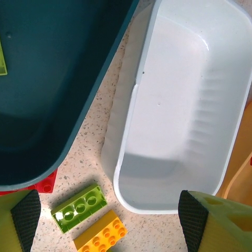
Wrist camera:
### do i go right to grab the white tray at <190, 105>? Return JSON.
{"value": true}

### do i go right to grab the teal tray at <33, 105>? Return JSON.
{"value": false}

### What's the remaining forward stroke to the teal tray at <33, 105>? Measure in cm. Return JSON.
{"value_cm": 13.0}

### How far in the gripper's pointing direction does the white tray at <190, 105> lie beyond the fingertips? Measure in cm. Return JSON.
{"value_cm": 21.9}

